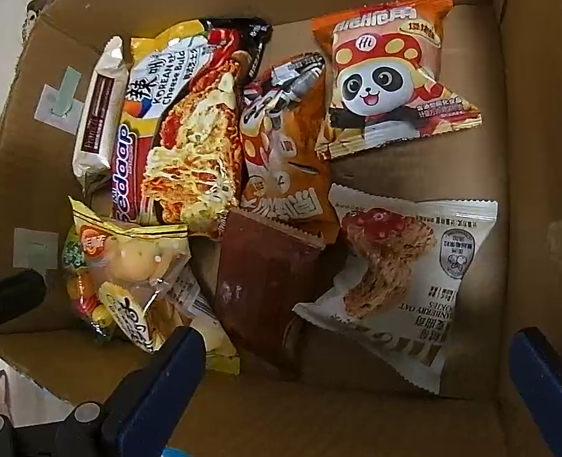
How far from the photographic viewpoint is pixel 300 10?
0.221 metres

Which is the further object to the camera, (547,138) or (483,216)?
(483,216)

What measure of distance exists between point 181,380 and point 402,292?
100mm

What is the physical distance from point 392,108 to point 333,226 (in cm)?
6.5

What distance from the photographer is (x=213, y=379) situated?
0.205 meters

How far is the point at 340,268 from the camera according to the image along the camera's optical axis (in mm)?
188

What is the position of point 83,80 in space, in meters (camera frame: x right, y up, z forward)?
(-0.177, 0.124, 0.286)

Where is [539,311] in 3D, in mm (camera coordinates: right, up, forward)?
(96, -32, 120)

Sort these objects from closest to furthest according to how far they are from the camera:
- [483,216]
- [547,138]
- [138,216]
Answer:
[547,138]
[483,216]
[138,216]

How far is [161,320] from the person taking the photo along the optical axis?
20.3cm

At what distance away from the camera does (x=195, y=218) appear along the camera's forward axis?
223 mm

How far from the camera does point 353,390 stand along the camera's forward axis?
191mm

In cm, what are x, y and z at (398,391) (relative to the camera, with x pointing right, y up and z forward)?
(5.9, -8.6, 18.3)

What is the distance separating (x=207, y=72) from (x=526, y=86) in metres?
0.180

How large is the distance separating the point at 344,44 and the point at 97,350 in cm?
24.0

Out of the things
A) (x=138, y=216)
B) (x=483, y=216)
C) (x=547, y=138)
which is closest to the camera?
(x=547, y=138)

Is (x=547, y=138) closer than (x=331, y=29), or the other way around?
(x=547, y=138)

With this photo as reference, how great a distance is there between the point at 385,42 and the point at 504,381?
17.6 cm

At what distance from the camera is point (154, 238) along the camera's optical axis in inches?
7.62

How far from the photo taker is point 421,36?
163 mm

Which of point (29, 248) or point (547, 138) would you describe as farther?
point (29, 248)

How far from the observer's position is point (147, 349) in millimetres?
199

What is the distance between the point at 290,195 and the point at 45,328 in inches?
9.18
